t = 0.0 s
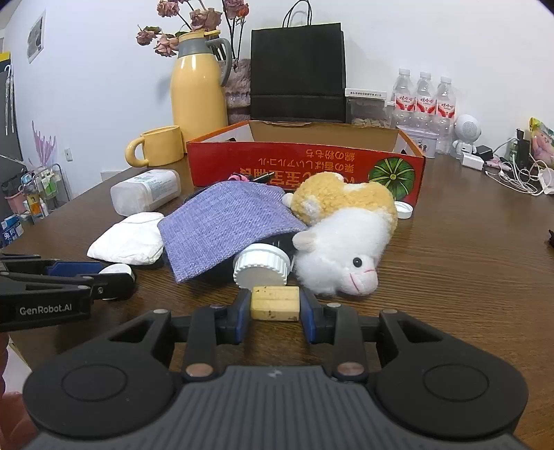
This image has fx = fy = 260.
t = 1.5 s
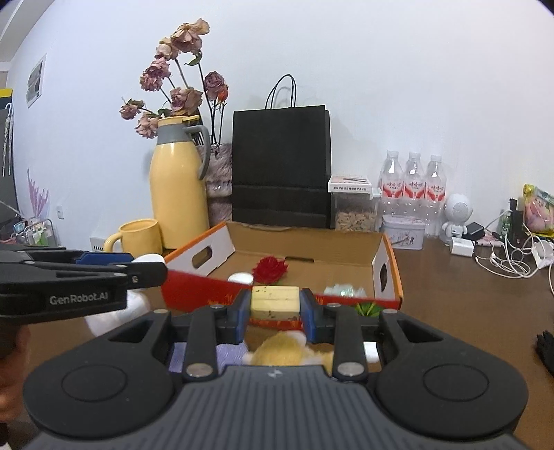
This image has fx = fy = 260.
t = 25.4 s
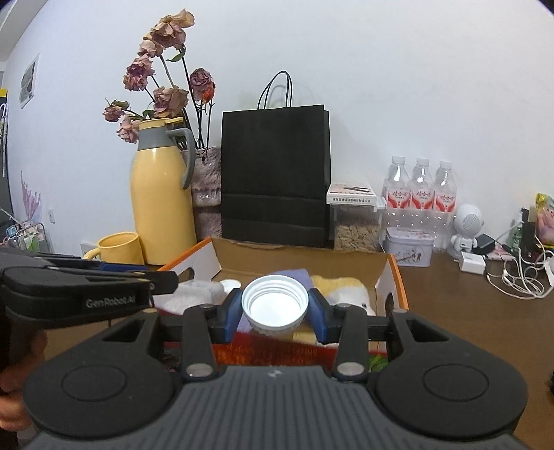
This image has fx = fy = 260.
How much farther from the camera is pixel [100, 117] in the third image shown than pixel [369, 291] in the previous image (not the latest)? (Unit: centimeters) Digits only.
40.7
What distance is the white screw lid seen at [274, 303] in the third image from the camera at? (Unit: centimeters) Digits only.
13.6
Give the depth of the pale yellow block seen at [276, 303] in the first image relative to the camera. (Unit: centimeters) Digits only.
16.2
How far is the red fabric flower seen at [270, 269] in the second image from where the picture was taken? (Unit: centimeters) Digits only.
42.6
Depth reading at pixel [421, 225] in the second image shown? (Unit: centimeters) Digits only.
53.4
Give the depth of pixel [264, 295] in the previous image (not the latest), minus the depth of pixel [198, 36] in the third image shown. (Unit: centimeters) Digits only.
-47.2
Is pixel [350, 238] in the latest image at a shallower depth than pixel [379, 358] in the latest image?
No.
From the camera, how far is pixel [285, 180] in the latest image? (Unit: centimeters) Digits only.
55.4
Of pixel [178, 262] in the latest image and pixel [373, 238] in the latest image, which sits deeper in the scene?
pixel [373, 238] in the latest image
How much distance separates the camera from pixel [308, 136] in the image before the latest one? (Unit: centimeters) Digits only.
57.2
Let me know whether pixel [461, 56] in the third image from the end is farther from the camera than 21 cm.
Yes.
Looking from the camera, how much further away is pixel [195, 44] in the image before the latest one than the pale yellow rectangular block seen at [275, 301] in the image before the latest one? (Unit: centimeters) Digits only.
29.2
